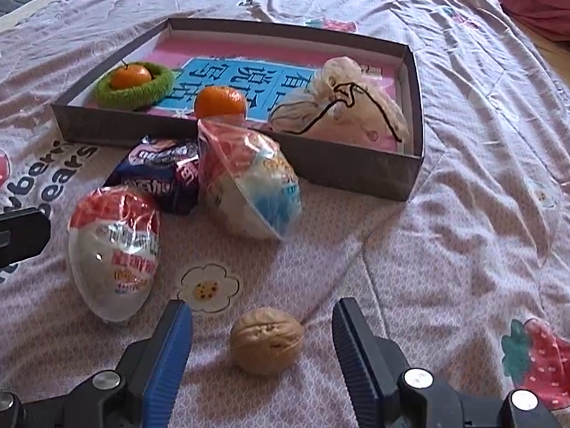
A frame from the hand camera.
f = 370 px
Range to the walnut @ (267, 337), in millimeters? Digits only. 157
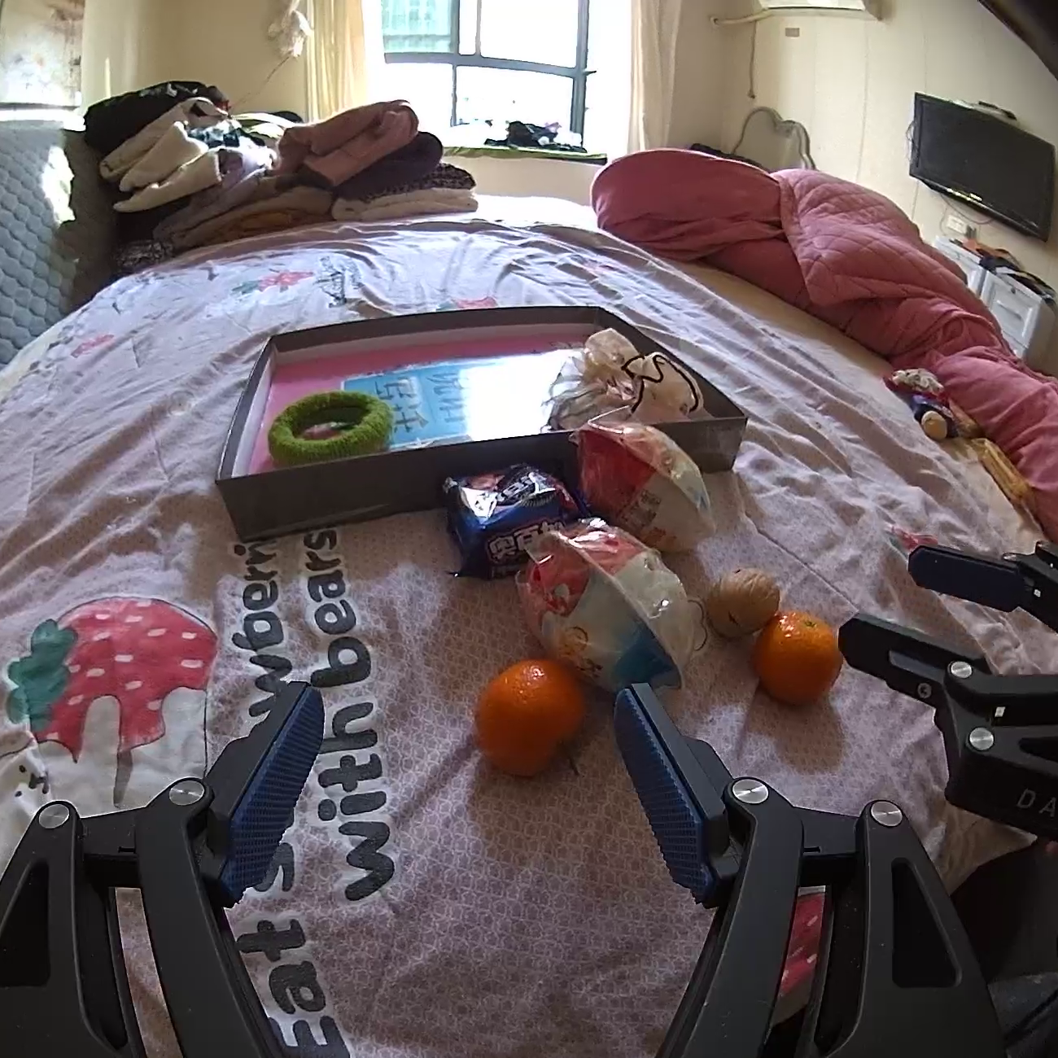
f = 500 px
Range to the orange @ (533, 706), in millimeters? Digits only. 146
